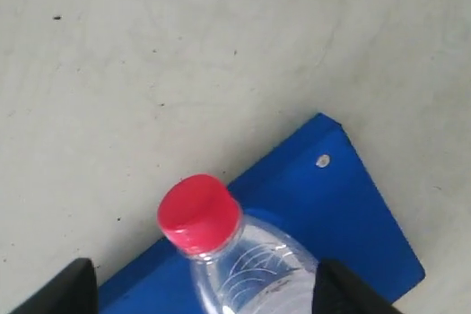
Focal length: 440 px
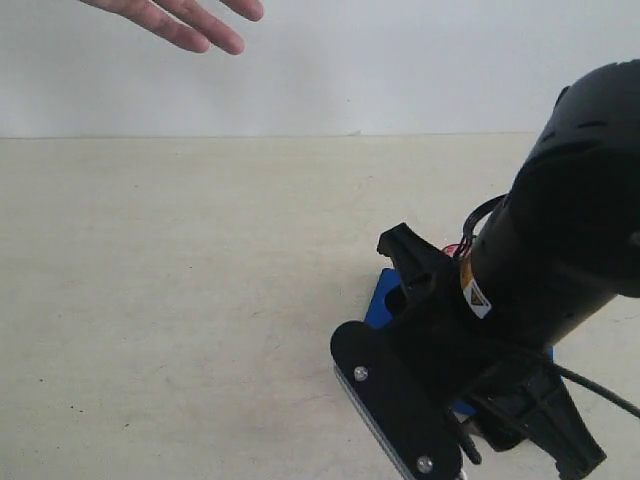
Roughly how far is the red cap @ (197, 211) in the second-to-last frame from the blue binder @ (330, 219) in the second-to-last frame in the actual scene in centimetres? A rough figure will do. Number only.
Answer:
11
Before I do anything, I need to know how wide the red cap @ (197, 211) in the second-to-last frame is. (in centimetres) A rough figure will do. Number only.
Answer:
3
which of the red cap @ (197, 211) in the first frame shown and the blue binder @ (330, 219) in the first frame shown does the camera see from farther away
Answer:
blue binder
